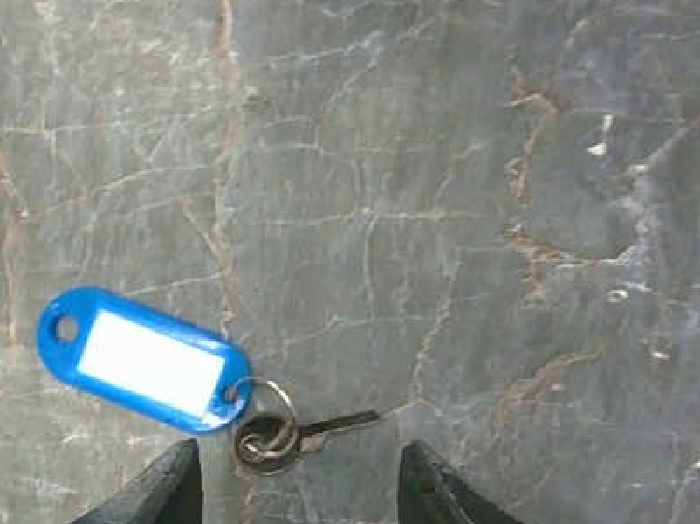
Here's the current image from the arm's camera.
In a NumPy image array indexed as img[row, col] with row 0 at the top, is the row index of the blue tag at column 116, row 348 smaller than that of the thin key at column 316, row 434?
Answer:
yes
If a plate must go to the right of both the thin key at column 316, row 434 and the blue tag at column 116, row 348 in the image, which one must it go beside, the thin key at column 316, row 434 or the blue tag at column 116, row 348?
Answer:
the thin key
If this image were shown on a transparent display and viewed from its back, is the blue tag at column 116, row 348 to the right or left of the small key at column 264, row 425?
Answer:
right
